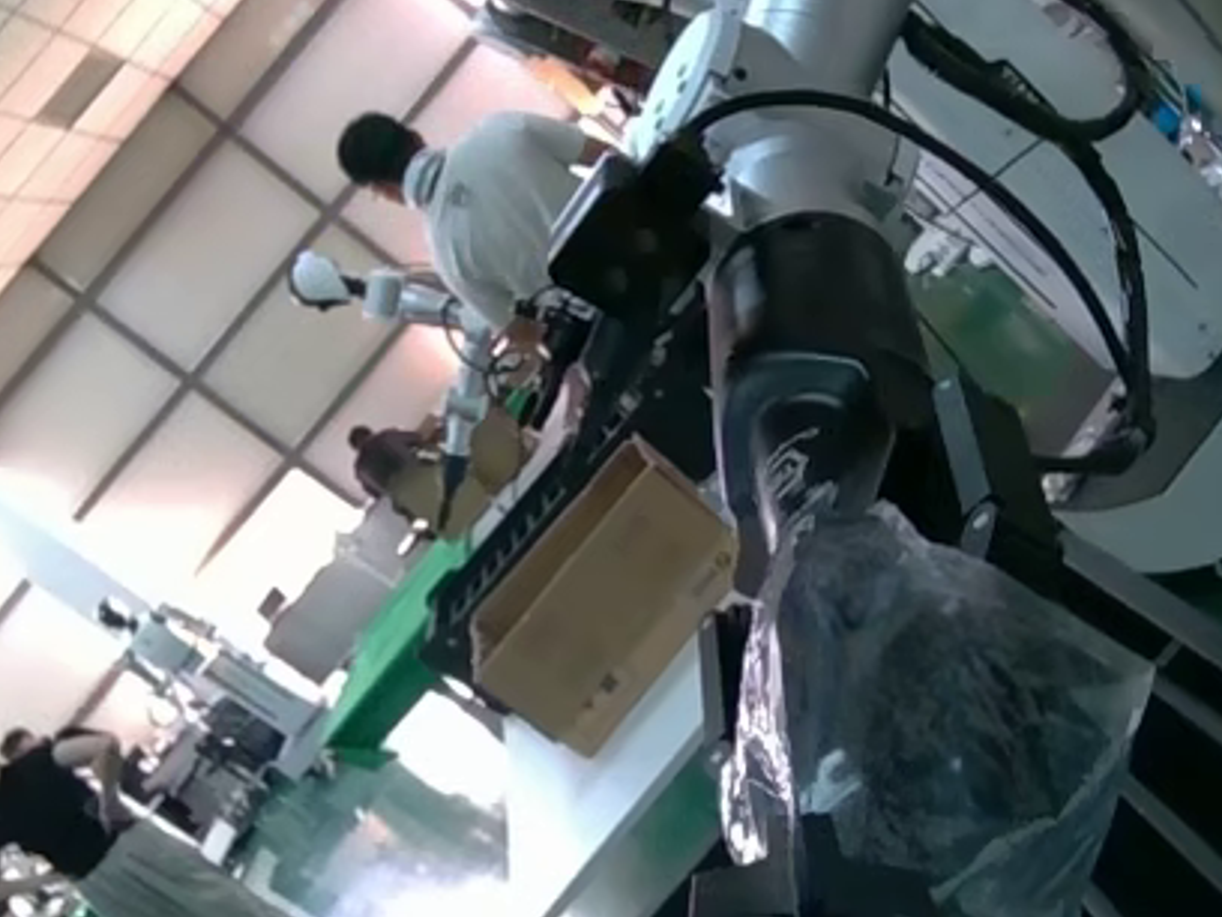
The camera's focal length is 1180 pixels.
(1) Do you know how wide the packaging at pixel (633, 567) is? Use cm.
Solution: 31.6 cm
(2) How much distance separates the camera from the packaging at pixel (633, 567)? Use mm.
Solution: 1313 mm
